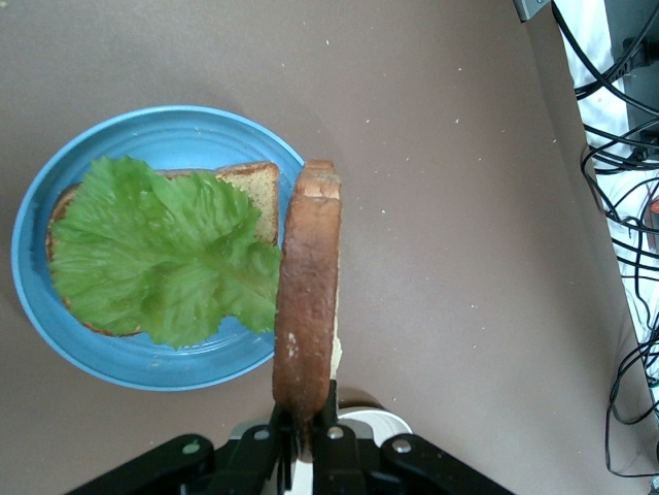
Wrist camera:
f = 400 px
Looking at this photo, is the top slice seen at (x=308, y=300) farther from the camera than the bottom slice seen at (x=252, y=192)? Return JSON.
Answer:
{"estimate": false}
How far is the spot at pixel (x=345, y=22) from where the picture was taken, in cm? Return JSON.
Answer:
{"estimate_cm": 28.3}
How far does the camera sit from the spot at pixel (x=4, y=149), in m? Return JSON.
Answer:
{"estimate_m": 0.224}
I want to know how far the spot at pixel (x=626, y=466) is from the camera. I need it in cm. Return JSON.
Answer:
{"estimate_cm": 84.6}
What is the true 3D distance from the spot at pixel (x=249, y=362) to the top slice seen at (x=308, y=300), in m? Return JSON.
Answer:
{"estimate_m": 0.219}
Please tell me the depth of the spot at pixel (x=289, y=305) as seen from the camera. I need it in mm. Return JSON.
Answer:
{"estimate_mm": 116}
